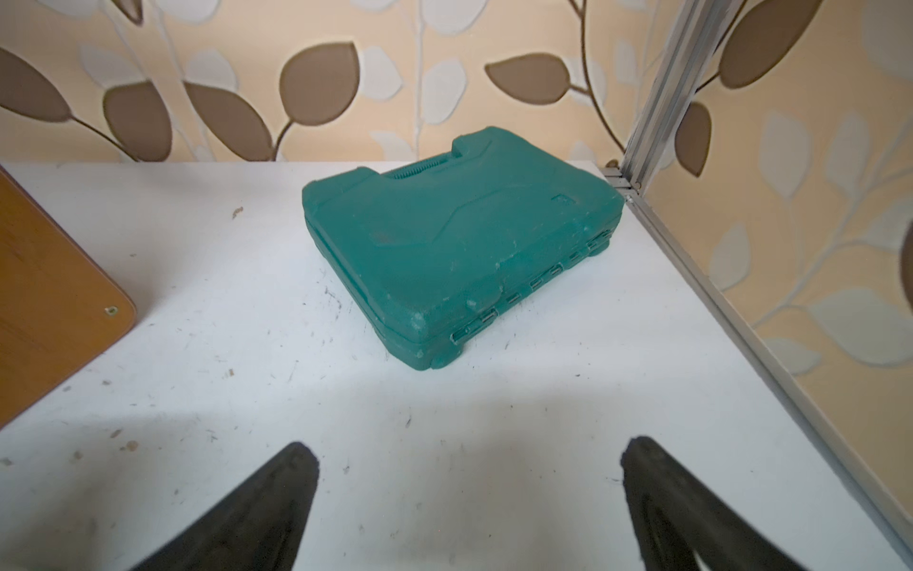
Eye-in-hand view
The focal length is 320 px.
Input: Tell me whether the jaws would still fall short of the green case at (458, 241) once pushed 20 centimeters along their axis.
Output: no
